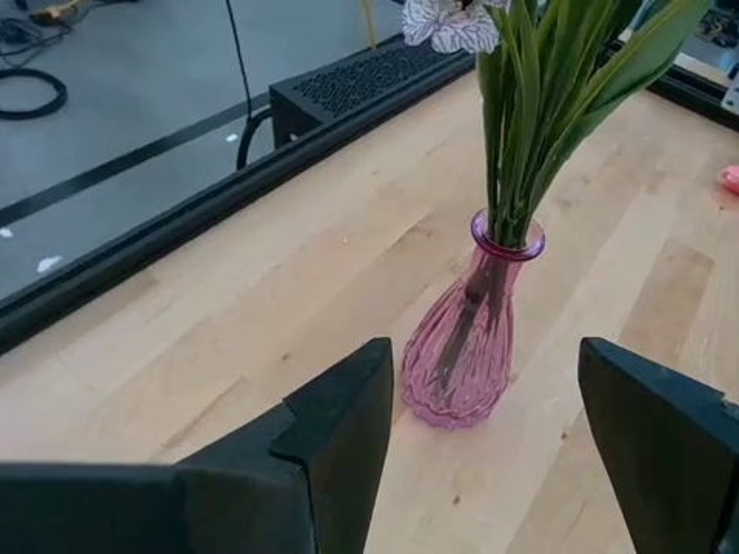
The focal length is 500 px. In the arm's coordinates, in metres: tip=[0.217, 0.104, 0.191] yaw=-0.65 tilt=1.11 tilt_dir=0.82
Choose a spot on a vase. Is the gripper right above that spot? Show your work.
Vase: pixel (467, 339)
Going straight down, the gripper lands: below the picture
Offset right in the picture ≈ 0.028 m
Offset up in the picture ≈ 0.105 m
Picture right, in the arm's axes = (cos(yaw), sin(yaw)) = (cos(-0.65), sin(-0.65)) = (0.796, -0.605)
Picture up, in the arm's axes = (-sin(yaw), cos(yaw)) = (0.605, 0.796)
Move = offset right × picture right + offset up × picture up = 0.028 × (0.796, -0.605) + 0.105 × (0.605, 0.796) = (0.086, 0.067) m
New position = tip + move = (0.217, 0.104) + (0.086, 0.067) = (0.303, 0.171) m
Length of the move = √(0.086² + 0.067²) = 0.109 m
Lined up (within 0.02 m)? 0.109 ≥ 0.02, so no
